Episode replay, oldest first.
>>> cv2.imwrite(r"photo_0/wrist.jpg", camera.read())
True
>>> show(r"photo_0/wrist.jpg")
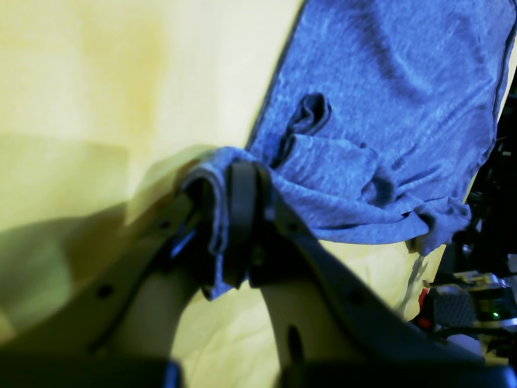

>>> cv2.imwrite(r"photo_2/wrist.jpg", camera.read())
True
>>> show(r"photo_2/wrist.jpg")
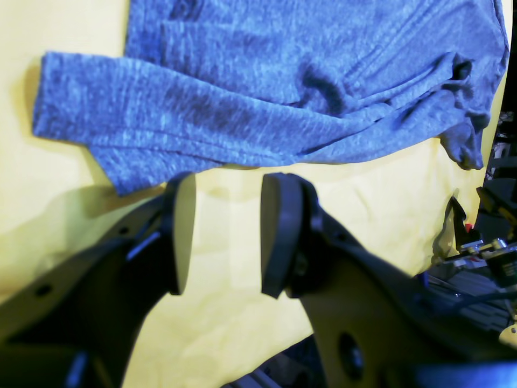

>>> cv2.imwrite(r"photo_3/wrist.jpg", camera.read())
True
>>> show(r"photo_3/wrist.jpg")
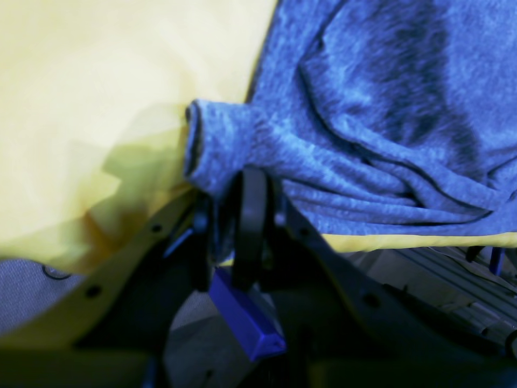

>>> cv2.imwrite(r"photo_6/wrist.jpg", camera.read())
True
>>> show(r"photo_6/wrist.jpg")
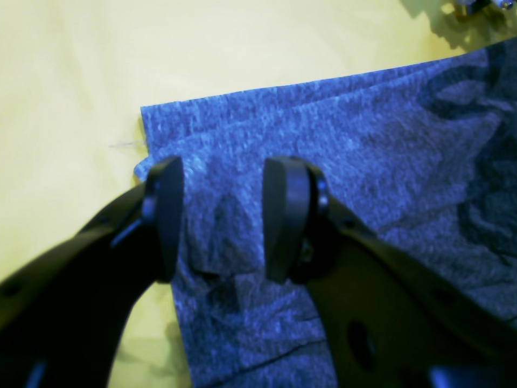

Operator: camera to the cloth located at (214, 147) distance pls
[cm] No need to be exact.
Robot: 16
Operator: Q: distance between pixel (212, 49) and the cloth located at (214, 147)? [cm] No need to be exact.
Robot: 6
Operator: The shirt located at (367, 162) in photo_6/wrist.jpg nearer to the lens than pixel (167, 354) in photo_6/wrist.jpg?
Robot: Nope
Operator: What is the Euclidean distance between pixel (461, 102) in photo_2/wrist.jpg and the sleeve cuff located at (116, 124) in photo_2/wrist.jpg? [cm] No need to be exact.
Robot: 50
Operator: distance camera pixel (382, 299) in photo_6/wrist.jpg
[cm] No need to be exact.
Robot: 7
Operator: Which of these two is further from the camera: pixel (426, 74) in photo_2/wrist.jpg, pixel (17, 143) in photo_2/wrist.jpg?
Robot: pixel (426, 74) in photo_2/wrist.jpg
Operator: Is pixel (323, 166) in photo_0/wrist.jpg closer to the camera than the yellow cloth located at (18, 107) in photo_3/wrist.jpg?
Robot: Nope
